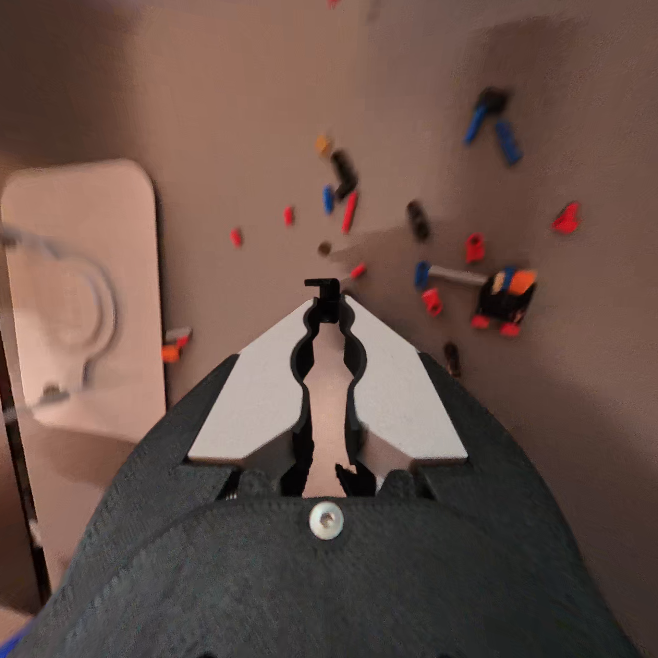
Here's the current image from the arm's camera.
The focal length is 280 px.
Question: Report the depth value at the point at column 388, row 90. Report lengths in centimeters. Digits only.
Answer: 16.8

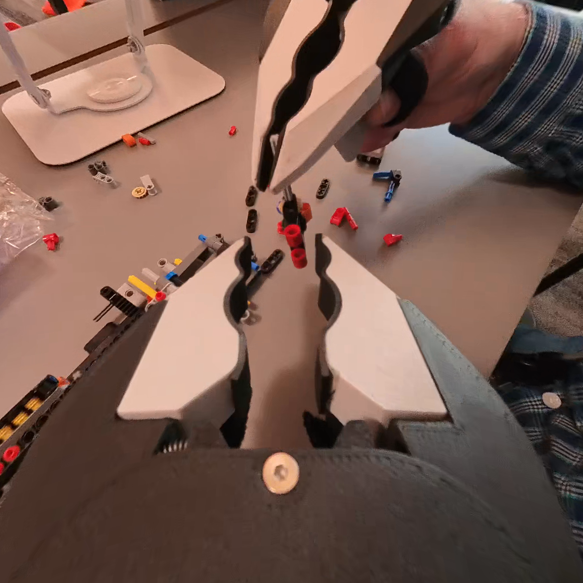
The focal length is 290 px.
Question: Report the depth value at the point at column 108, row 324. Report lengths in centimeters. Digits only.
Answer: 19.5

